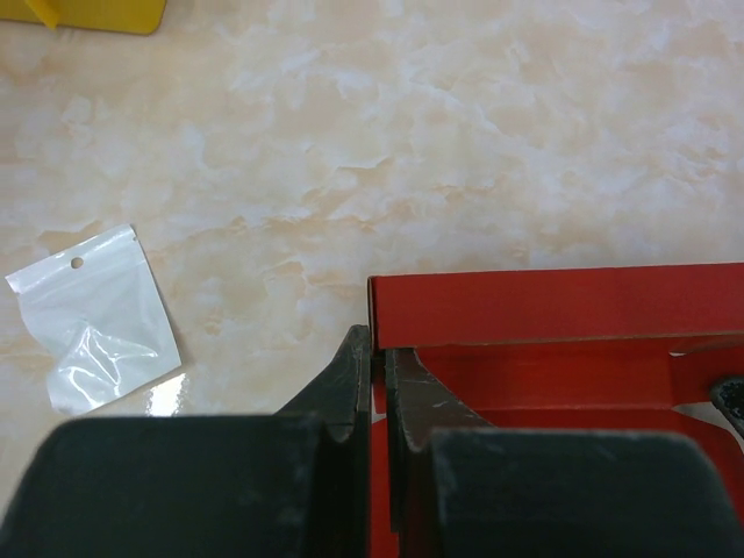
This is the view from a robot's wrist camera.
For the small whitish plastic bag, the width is 5.8 cm.
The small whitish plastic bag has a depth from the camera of 21.1 cm.
